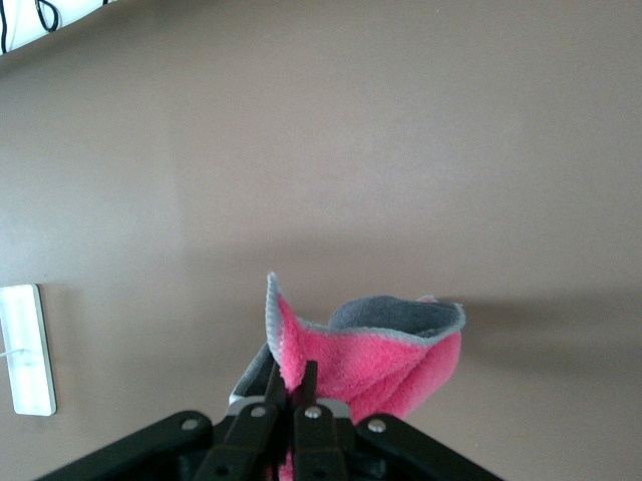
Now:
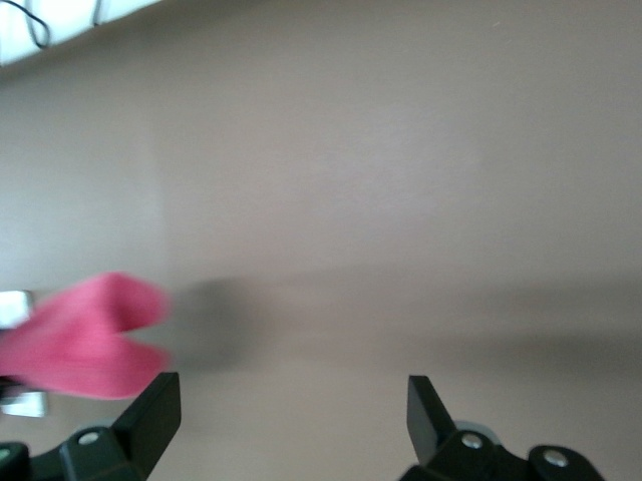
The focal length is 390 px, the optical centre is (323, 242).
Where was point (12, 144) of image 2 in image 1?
[20, 133]
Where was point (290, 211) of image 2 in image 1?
[315, 187]
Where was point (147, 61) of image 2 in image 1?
[161, 38]
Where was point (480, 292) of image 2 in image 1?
[526, 263]
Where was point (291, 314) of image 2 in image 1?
[318, 296]
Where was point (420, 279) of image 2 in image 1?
[459, 252]
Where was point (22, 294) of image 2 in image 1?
[32, 287]
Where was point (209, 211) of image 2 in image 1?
[228, 192]
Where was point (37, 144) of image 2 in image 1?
[46, 131]
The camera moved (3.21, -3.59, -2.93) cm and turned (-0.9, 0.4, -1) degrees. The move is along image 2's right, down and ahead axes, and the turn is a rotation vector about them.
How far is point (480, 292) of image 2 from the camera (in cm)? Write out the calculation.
Same point in image 1: (526, 263)
Lens distortion: small
Without the rotation = (526, 263) rotated by (0.9, -0.4, 1) degrees = (522, 260)
Shift in x = 522 − 480 = 42 px
Pixels from centre = 522 − 323 = 199 px
Depth = (focal length × move right − pixels from centre × move ahead) / shift = (390 × 3.21 − 199 × (-2.93)) / 42 = (1251.9 − (-583.07)) / 42 = 1834.97 / 42 = 43.7 cm
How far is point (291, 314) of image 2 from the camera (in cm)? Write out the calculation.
Same point in image 1: (318, 296)
Lens distortion: small
Without the rotation = (318, 296) rotated by (0.9, -0.4, 1) degrees = (314, 290)
Shift in y = 290 − 314 = -24 px
Pixels from centre = 290 − 242 = 48 px
Depth = (focal length × move down − pixels from centre × move ahead) / shift = (390 × (-3.59) − 48 × (-2.93)) / (-24) = (-1400.1 − (-140.64)) / (-24) = -1259.46 / (-24) = 52.5 cm
